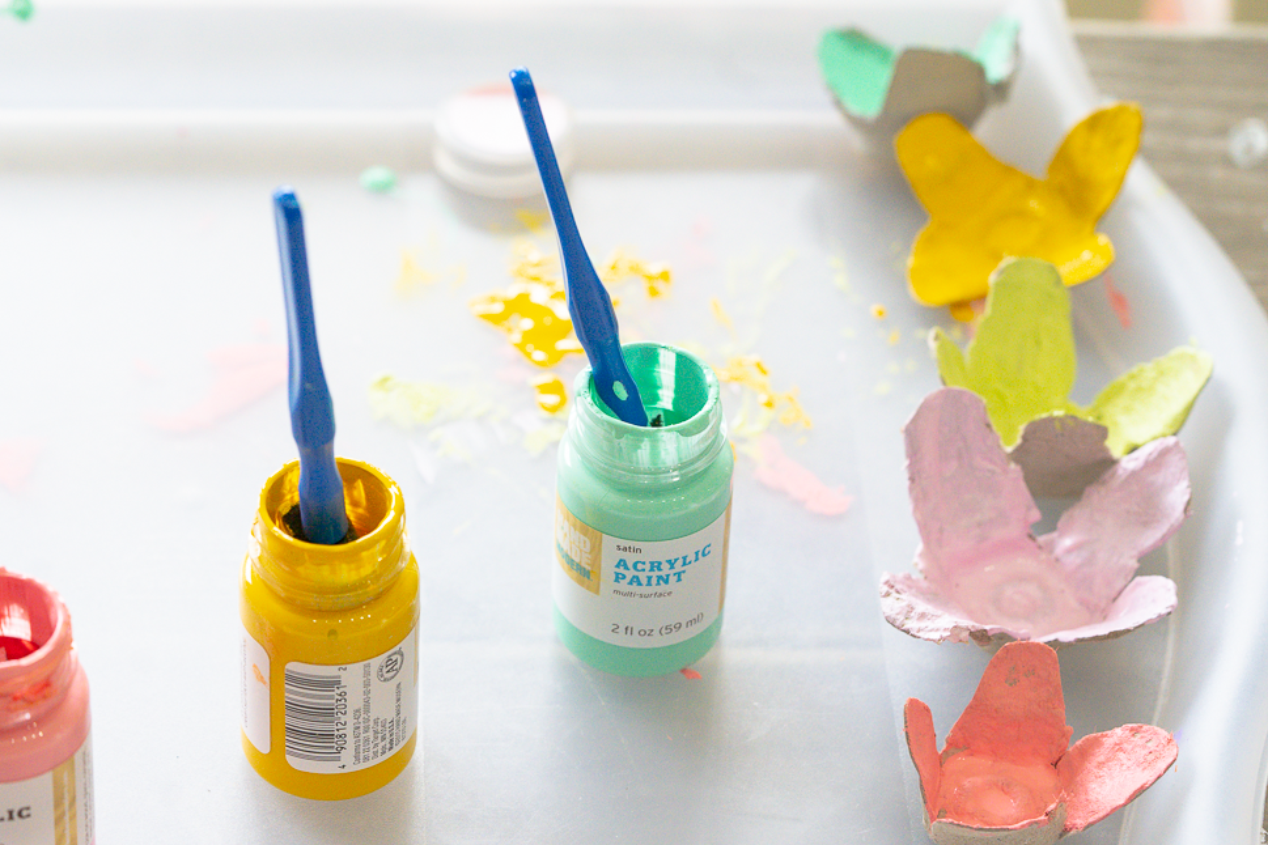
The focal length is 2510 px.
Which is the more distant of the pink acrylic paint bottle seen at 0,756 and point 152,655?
point 152,655
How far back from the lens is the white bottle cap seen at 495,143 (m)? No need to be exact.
0.71 m
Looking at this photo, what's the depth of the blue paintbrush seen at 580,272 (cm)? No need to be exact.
53 cm
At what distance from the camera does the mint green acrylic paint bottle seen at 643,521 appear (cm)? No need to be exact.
54 cm
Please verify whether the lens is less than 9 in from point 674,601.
no
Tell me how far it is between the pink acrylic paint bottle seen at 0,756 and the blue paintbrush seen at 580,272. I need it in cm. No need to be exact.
16 cm
